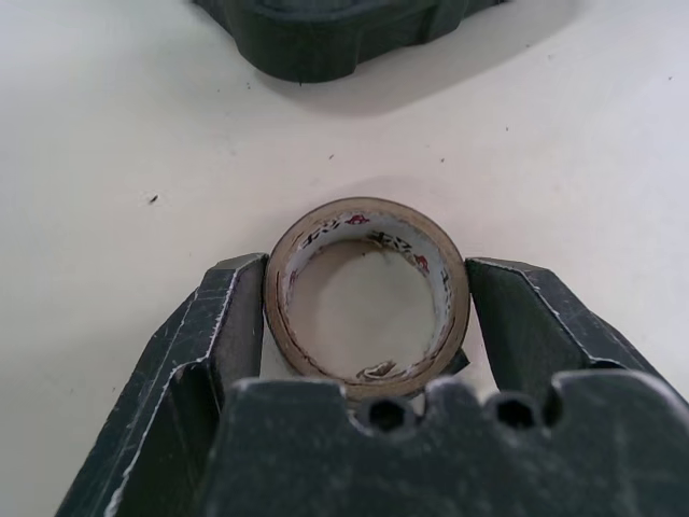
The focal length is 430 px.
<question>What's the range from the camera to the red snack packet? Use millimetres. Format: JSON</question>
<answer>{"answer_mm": null}</answer>
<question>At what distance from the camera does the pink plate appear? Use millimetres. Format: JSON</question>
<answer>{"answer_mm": null}</answer>
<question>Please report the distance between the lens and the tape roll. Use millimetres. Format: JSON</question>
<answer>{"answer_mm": 114}</answer>
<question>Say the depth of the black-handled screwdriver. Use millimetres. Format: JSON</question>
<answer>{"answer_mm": null}</answer>
